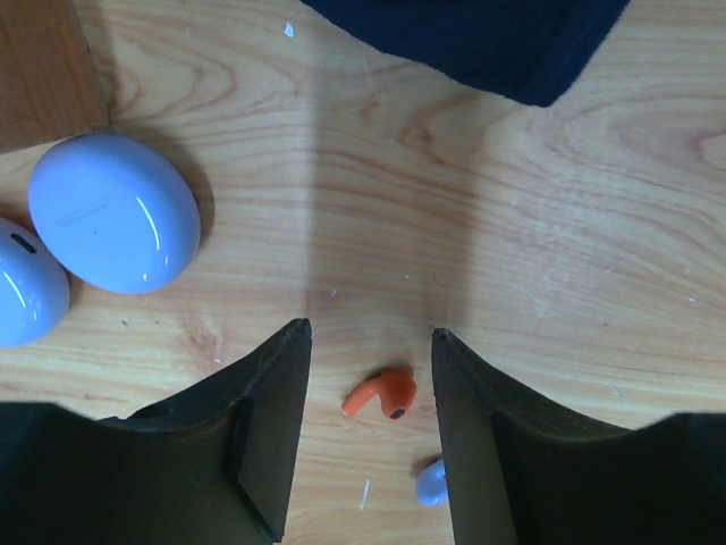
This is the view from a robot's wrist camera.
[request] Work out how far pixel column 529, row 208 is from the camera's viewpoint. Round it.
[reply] Looks like 0.13 meters.
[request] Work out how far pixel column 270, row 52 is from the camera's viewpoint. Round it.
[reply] Looks like 0.12 meters.
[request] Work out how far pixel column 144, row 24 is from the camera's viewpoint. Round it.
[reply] Looks like 0.12 meters.
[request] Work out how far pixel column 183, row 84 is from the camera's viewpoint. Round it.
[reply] Looks like 0.12 meters.
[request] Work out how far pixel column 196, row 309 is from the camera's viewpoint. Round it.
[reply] Looks like 0.16 meters.
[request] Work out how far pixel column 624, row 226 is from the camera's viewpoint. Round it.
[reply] Looks like 0.13 meters.
